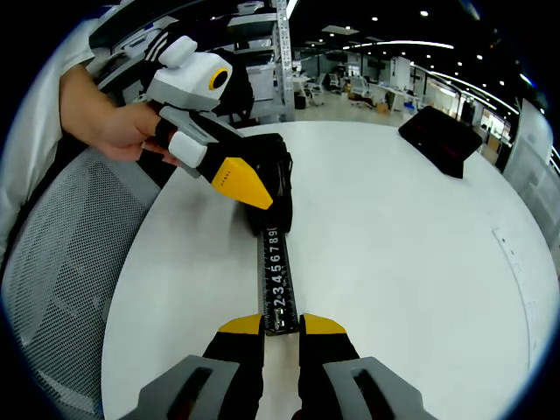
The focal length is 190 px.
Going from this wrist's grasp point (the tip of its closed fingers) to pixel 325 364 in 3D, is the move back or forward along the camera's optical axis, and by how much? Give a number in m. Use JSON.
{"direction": "back", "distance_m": 0.073}

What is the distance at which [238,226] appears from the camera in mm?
204

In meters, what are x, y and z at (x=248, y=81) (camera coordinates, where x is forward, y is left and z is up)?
(0.788, 0.187, 0.769)

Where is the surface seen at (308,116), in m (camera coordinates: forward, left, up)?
(2.619, -0.420, 1.700)

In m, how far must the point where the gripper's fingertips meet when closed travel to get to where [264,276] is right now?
0.028

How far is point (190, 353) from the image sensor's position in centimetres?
11.0

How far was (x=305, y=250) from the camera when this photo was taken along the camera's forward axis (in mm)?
176

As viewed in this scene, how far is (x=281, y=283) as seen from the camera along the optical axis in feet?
0.417

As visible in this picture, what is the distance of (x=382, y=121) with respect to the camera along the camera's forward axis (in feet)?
8.219

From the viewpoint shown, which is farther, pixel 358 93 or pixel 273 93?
pixel 358 93

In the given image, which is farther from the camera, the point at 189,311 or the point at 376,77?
the point at 376,77

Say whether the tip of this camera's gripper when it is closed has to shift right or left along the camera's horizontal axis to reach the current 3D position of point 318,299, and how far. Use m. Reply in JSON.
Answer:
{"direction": "right", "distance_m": 0.025}

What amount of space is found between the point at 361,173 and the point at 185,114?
250mm

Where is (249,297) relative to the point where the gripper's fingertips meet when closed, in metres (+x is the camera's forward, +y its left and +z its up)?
(0.021, 0.032, -0.001)

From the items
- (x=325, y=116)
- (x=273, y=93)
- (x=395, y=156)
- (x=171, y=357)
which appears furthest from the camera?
(x=325, y=116)

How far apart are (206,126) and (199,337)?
0.194 meters

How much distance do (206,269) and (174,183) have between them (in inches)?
8.05

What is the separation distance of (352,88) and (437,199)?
498.2 cm

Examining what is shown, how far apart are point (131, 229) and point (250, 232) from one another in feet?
0.687

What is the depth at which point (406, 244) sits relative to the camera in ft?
0.555

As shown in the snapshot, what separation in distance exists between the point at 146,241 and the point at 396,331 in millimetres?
292

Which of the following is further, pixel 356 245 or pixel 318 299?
pixel 356 245

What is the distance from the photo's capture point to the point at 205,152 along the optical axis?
0.421 ft

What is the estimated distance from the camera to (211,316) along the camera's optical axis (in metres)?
0.135

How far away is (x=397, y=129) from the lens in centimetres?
43.7

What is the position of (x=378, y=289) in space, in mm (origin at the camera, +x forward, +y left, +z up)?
(141, -85, -59)

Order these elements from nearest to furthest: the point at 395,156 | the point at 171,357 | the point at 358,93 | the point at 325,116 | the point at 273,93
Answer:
the point at 171,357
the point at 395,156
the point at 273,93
the point at 325,116
the point at 358,93
